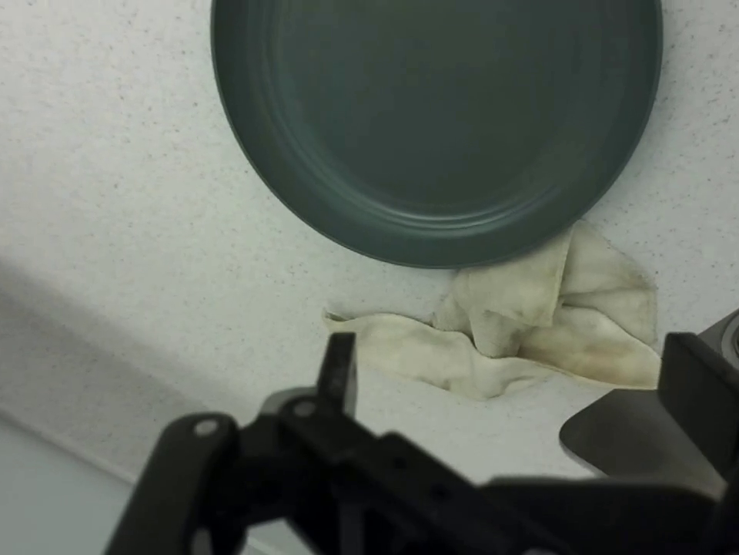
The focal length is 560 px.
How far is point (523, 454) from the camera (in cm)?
53.9
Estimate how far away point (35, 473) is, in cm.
49.5
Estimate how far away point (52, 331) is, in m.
0.55
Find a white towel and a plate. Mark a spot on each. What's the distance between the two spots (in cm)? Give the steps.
White towel: at (509, 327), depth ≈ 41.1 cm
Plate: at (441, 99), depth ≈ 35.2 cm
Offset across the image ≈ 15.7 cm
Depth offset = 41.1 − 35.2 = 5.9 cm
Straight-line distance = √(offset across the image² + depth offset²) = √(15.7² + 5.9²) = 16.8 cm
